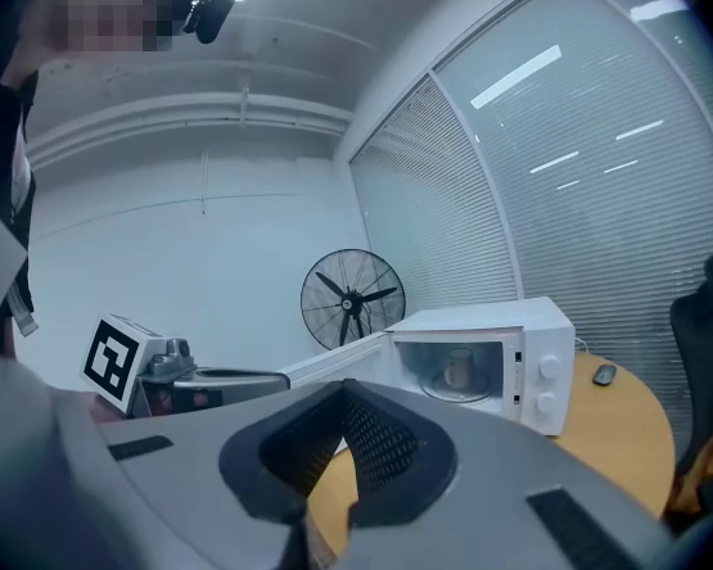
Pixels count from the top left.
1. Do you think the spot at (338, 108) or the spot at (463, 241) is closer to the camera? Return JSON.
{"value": "spot at (463, 241)"}
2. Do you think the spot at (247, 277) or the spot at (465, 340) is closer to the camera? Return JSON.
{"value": "spot at (465, 340)"}
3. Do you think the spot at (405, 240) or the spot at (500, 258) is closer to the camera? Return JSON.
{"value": "spot at (500, 258)"}
